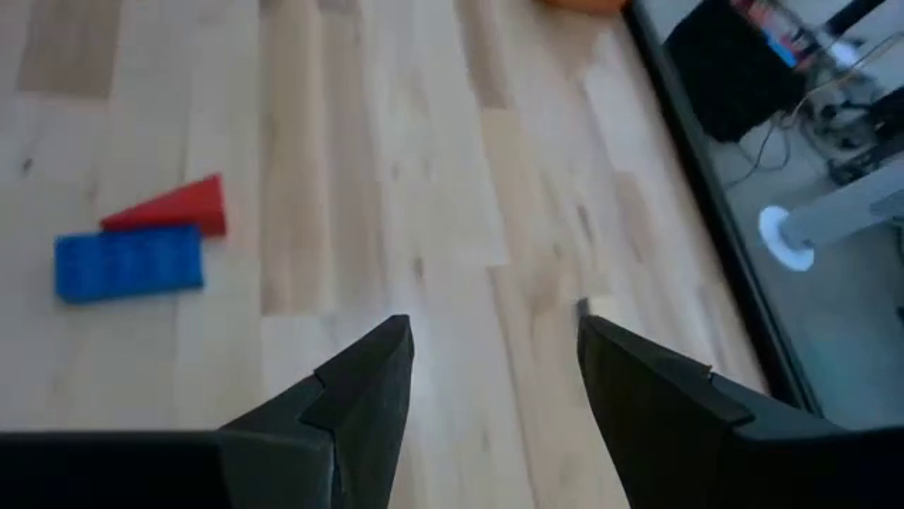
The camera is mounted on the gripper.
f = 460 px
Input: Looking at the image, how far left or right of the fingertips is the red block near <189, 205> (centimeters)? Digits only. Positive means right.
Output: -16.1
Input: Report the distance the red block near <189, 205> lies ahead of the fingertips along the gripper's heading. In centimeters, please. Digits only.
Output: 15.1
Input: Do you know how far the fingertips are from the long blue block near <123, 263> (centimeters)? Digits only.
Output: 22.7
